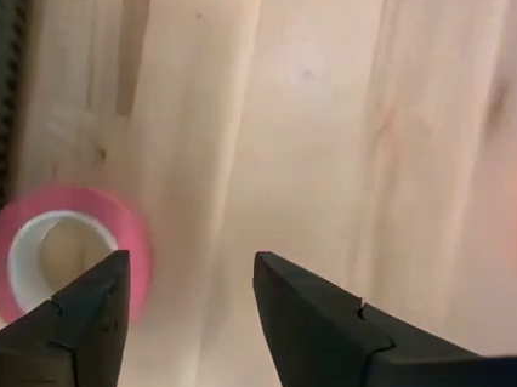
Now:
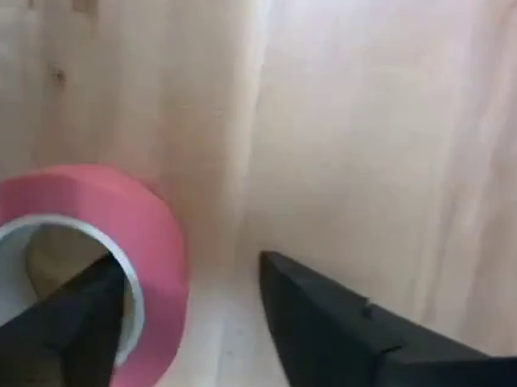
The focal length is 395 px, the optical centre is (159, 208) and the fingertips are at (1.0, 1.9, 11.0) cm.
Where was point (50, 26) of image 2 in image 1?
[100, 122]
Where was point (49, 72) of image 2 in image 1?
[95, 150]
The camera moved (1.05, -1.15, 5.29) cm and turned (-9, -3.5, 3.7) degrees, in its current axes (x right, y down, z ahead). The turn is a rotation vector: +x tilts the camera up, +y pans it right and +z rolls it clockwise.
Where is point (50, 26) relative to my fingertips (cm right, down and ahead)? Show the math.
In image 1: (100, 122)
Lens distortion: small
Without the rotation = (100, 122) rotated by (9, 3.5, -3.7) degrees = (115, 59)
Parallax in x = 115 − 50 = 65 px
Pixels from centre = 115 − 159 = -44 px
Depth = (focal length × move right − pixels from centre × move ahead) / parallax = (395 × 1.05 − (-44) × 5.29) / 65 = (414.75 − (-232.76)) / 65 = 647.51 / 65 = 10.0 cm
Right of the camera = (x − centre x) × depth / focal length = (50 − 159) × 10.0 / 395 = -2.8 cm
Down from the camera = (y − centre y) × depth / focal length = (26 − 208) × 10.0 / 395 = -4.6 cm
From the fingertips = (right, down, depth) − fingertips = (-2.8, -4.6, 10.0) − (1.0, 1.9, 11.0) = (-3.8, -6.5, -1.0) cm
Between the fingers? no
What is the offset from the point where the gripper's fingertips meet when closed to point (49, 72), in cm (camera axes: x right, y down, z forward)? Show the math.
In image 1: (95, 150)
Lens distortion: small
Without the rotation = (95, 150) rotated by (9, 3.5, -3.7) degrees = (112, 89)
Parallax in x = 112 − 49 = 63 px
Pixels from centre = 112 − 159 = -47 px
Depth = (focal length × move right − pixels from centre × move ahead) / parallax = (395 × 1.05 − (-47) × 5.29) / 63 = (414.75 − (-248.63)) / 63 = 663.38 / 63 = 10.5 cm
Right of the camera = (x − centre x) × depth / focal length = (49 − 159) × 10.5 / 395 = -2.9 cm
Down from the camera = (y − centre y) × depth / focal length = (72 − 208) × 10.5 / 395 = -3.6 cm
From the fingertips = (right, down, depth) − fingertips = (-2.9, -3.6, 10.5) − (1.0, 1.9, 11.0) = (-3.9, -5.5, -0.5) cm
Between the fingers? no
